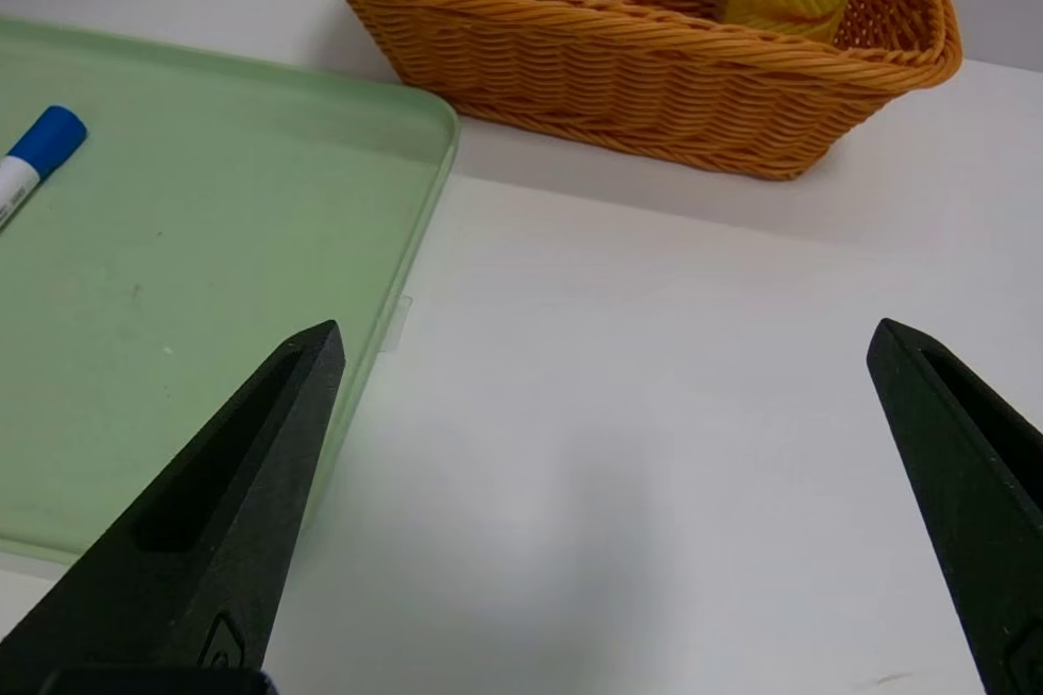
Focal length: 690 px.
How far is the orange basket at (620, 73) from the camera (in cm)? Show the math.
Physical span: about 25.2 cm
Opposite edges: (404, 81), (942, 81)
Apparent span = 942 - 404 = 538 px
Depth = focal length * physical span / apparent span = 690 * 25.2 / 538 = 32.3 cm
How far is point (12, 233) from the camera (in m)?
0.298
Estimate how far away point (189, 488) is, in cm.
8.1
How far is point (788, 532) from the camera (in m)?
0.251
